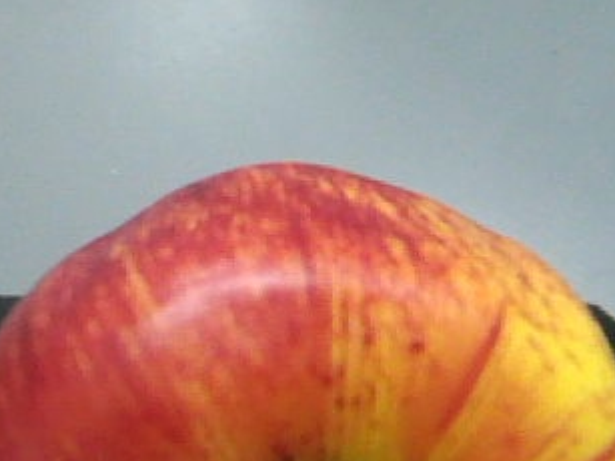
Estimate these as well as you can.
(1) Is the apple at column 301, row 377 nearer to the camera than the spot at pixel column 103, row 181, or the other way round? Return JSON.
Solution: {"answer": "apple at column 301, row 377"}
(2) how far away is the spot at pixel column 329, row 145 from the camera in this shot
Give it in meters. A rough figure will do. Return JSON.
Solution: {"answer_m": 1.3}
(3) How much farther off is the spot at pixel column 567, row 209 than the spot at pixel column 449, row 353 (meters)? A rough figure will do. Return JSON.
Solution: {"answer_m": 1.1}
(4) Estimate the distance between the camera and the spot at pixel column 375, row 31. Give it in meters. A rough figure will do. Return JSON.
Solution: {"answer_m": 1.4}
